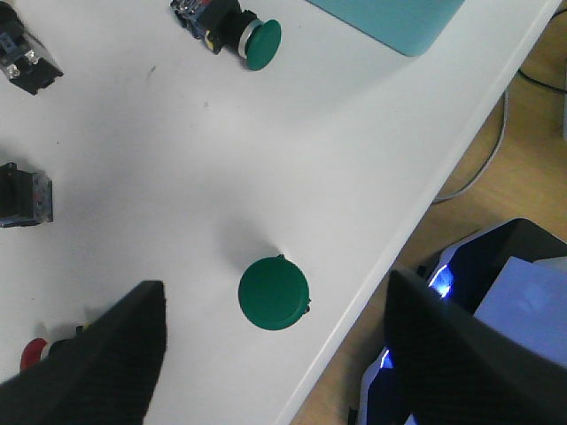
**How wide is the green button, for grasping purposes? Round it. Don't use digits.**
Four centimetres

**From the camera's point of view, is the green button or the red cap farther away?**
The red cap

